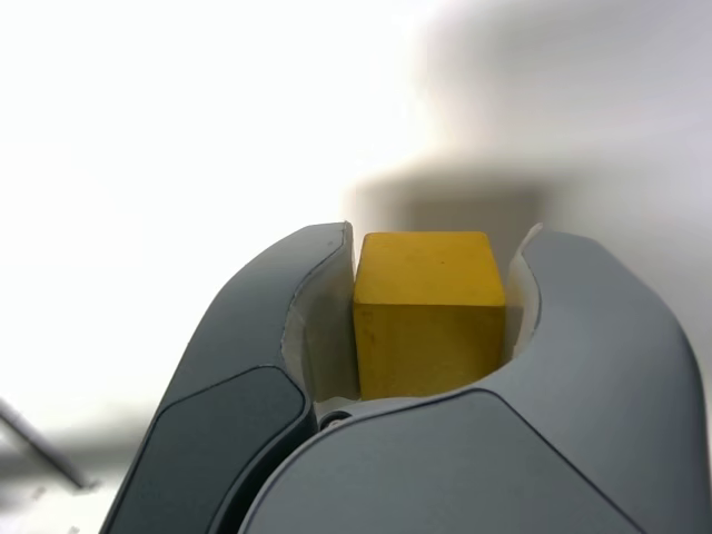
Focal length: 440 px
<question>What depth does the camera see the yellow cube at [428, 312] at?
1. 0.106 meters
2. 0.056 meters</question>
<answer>1</answer>
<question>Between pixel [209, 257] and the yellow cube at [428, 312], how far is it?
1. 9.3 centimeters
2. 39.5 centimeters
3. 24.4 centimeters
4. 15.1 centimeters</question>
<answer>4</answer>
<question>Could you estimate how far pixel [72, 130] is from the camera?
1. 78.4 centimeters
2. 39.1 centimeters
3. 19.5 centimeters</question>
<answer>3</answer>
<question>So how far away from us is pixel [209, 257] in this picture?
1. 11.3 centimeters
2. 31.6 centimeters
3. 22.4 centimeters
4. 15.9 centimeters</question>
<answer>3</answer>
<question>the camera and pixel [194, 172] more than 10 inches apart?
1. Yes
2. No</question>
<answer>2</answer>
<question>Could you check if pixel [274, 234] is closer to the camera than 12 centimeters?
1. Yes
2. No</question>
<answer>2</answer>
